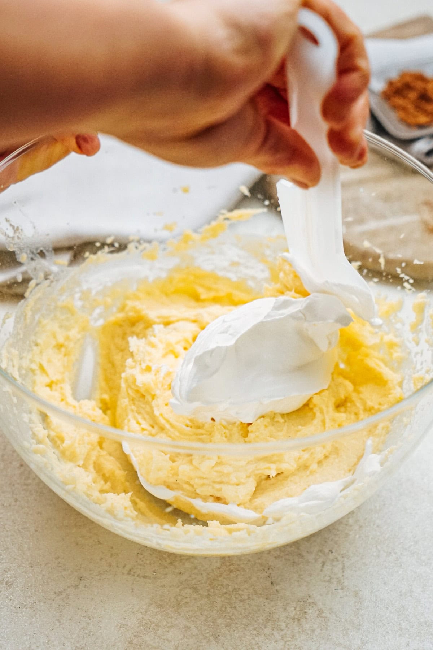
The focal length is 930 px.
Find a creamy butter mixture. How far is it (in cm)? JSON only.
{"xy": [148, 396], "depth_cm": 54.7}
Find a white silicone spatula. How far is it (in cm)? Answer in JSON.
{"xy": [326, 196], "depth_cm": 46.8}
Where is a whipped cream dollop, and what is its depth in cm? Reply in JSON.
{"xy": [261, 359], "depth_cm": 52.8}
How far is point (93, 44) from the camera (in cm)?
35.2
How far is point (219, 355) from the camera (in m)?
0.519
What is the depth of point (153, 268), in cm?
63.7
